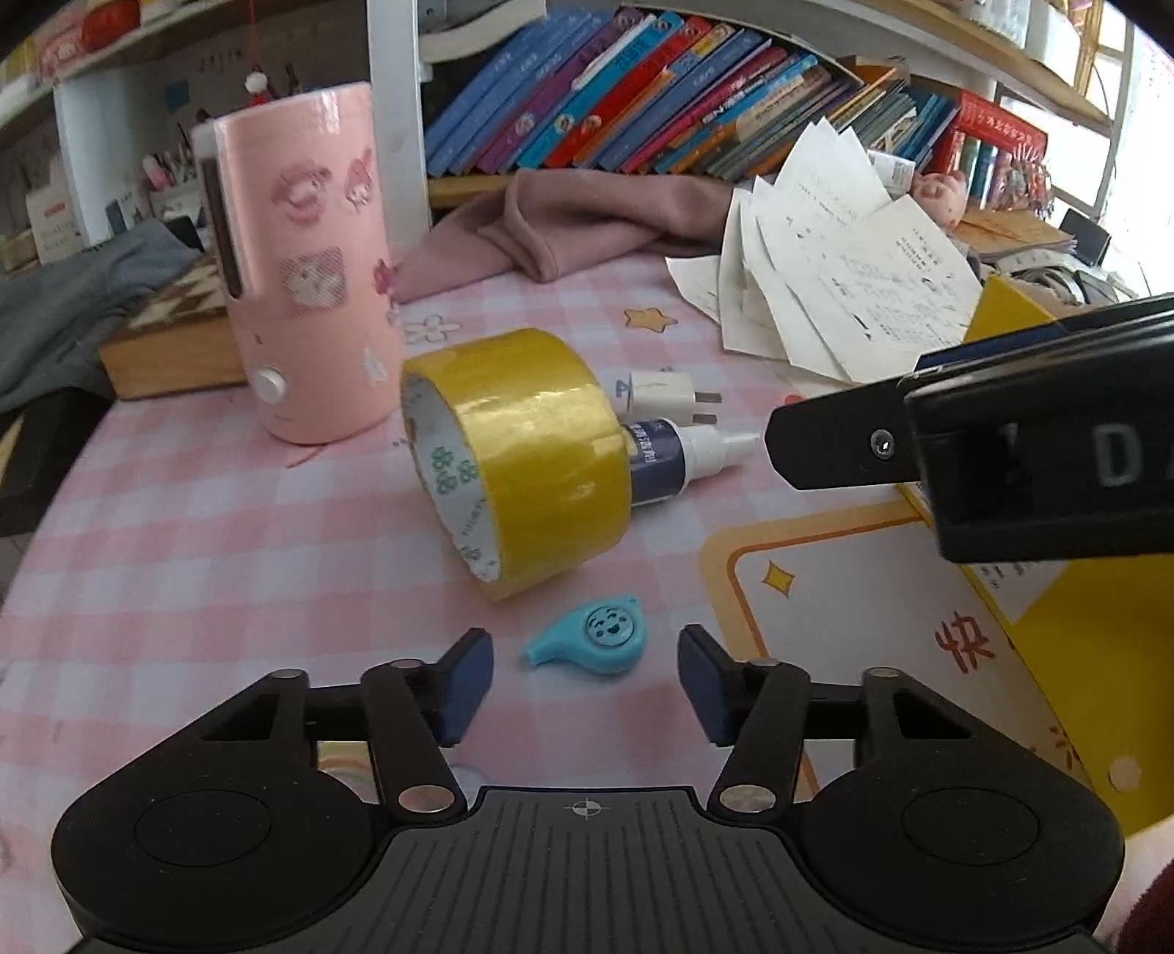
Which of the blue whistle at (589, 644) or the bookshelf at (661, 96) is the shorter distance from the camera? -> The blue whistle.
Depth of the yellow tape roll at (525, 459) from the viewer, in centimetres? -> ~13.9 cm.
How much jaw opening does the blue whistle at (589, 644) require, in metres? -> ~0.022 m.
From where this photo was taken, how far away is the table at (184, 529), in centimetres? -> ~20.2 cm.
